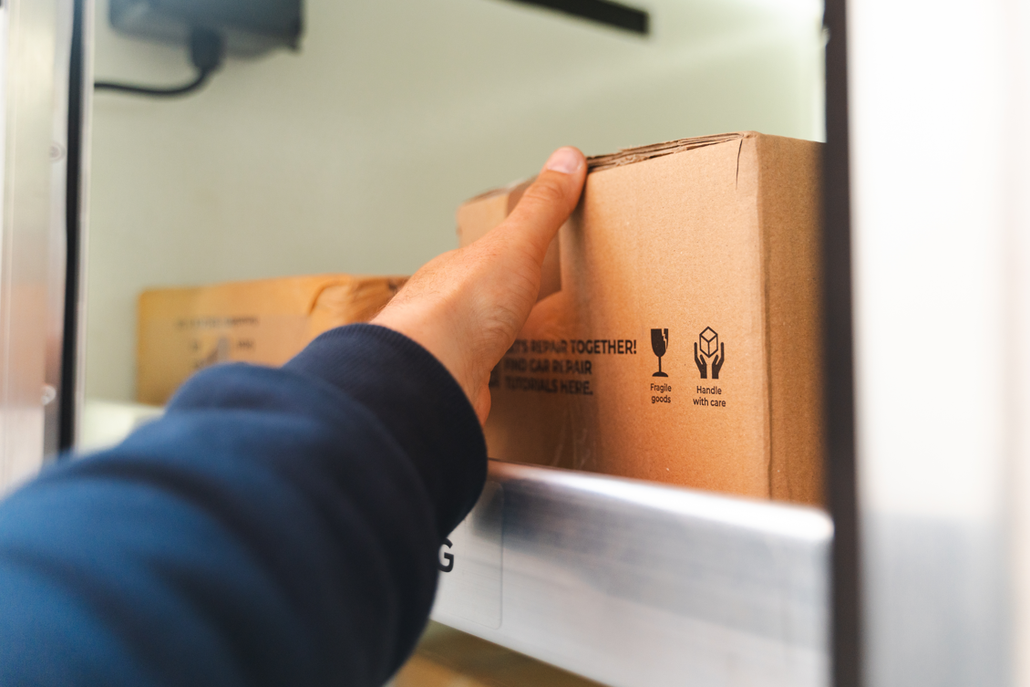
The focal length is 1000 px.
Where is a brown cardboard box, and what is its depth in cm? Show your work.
Pixel: (681, 309)
Edge pixels: (621, 474), (746, 133)
Span in the image = √((746 − 621)² + (474 − 133)²) = 363 px
True span ≈ 22.0 cm
Distance = focal length × true span ÷ span in the image = 1000 × 22.0 ÷ 363 = 60.6 cm
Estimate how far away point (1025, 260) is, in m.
0.355
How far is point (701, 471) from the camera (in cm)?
59.4
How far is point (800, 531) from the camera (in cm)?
42.1
